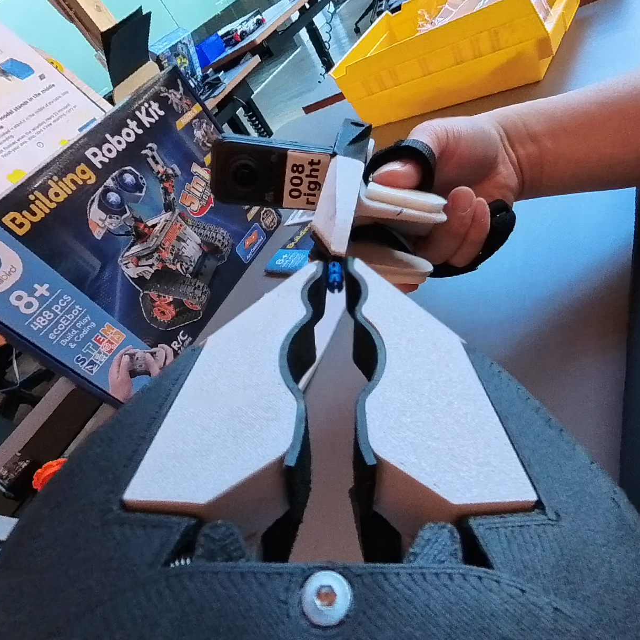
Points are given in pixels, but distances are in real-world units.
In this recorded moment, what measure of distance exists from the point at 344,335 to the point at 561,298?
172mm

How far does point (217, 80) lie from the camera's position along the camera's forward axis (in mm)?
2250

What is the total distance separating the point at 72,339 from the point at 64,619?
404mm

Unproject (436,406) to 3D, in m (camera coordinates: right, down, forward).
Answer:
(0.022, 0.016, 0.080)

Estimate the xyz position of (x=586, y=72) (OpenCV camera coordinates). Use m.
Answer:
(0.297, -0.276, 0.446)

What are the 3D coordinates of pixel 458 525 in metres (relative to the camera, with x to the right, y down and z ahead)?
(0.021, 0.030, 0.063)

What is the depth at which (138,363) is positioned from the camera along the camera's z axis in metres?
0.45

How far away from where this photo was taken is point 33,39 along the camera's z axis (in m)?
3.59

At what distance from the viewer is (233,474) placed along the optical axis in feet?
0.23

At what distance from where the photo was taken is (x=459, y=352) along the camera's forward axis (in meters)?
0.09

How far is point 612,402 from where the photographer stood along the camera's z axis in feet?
0.74

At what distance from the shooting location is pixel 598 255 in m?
0.29

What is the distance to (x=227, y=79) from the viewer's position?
218.4 centimetres

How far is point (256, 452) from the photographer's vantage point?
74mm
